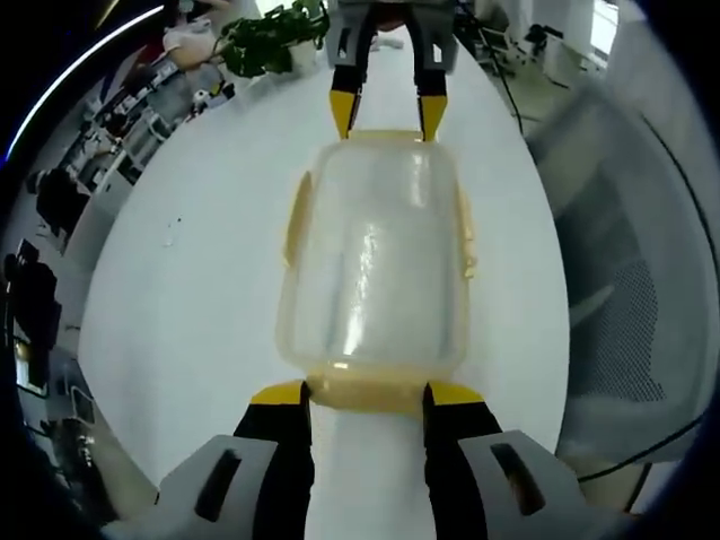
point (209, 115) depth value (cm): 59.3
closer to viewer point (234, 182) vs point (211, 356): point (211, 356)
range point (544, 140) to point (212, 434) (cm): 61.6
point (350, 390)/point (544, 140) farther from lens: point (544, 140)
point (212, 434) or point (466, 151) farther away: point (466, 151)
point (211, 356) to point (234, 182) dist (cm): 28.1
